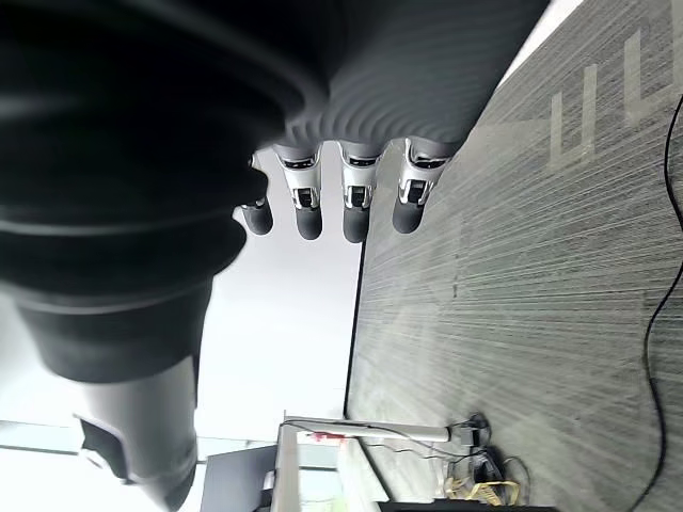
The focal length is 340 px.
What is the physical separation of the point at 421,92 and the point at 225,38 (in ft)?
0.162

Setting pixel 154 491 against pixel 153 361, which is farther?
pixel 154 491

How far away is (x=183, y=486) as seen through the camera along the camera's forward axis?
3.78 inches

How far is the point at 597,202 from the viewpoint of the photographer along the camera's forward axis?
0.620 metres

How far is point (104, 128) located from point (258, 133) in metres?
0.025

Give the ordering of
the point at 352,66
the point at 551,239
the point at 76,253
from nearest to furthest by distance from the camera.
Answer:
the point at 76,253
the point at 352,66
the point at 551,239

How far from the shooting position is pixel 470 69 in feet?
0.231

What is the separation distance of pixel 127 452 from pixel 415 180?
13.7 centimetres

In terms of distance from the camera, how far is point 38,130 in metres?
0.040

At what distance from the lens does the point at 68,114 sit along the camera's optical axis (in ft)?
0.134

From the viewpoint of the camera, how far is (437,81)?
75mm

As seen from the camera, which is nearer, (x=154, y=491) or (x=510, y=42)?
(x=510, y=42)

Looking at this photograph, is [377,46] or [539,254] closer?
[377,46]

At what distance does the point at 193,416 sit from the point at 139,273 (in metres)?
0.050

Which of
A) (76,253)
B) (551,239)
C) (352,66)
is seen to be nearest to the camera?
(76,253)

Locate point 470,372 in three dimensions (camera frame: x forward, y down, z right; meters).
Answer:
(0.922, 0.272, 0.396)

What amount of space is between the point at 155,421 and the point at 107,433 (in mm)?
12

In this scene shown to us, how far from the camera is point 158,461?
7.9 centimetres

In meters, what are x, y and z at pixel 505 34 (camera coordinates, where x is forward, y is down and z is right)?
(0.061, -0.043, 0.033)

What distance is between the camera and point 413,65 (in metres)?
0.070

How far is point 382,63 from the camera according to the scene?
68 mm

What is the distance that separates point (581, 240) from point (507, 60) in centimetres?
73.8

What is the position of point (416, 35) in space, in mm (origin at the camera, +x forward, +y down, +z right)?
(63, -44, 17)
